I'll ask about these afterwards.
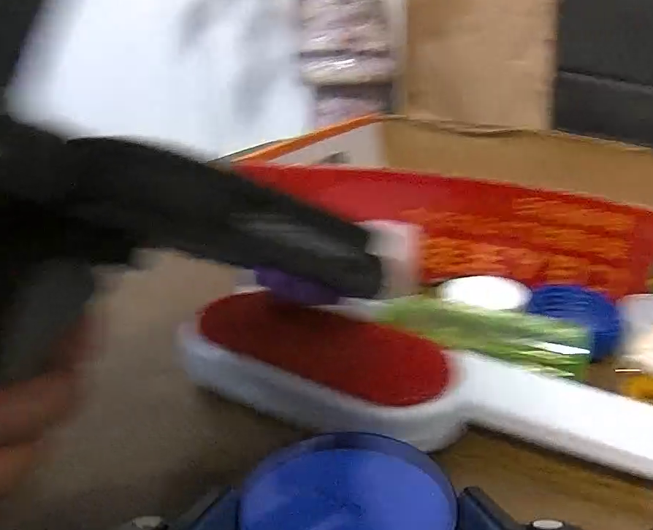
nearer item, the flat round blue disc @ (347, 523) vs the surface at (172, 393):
The flat round blue disc @ (347, 523)
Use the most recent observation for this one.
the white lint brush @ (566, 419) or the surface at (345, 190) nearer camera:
The white lint brush @ (566, 419)
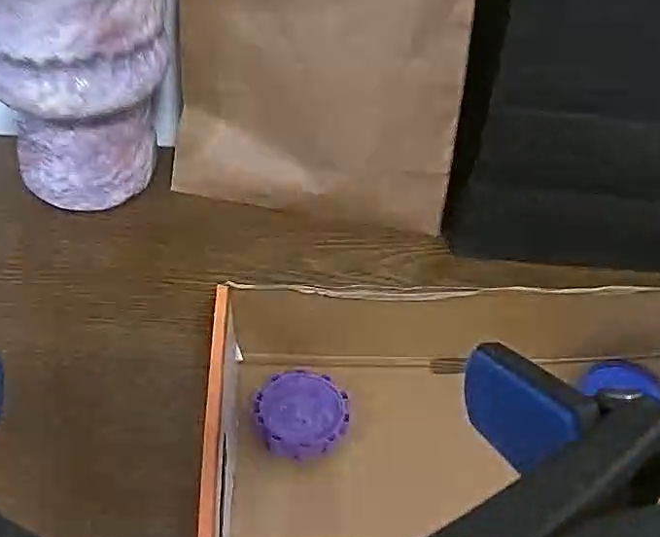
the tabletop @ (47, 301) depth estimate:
457 mm
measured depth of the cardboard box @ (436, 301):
420 mm
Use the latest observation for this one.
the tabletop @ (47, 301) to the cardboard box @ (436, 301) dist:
250 mm
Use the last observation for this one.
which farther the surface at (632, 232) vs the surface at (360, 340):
The surface at (632, 232)
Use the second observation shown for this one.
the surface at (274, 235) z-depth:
529 mm
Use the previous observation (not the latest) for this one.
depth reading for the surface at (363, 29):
639 mm
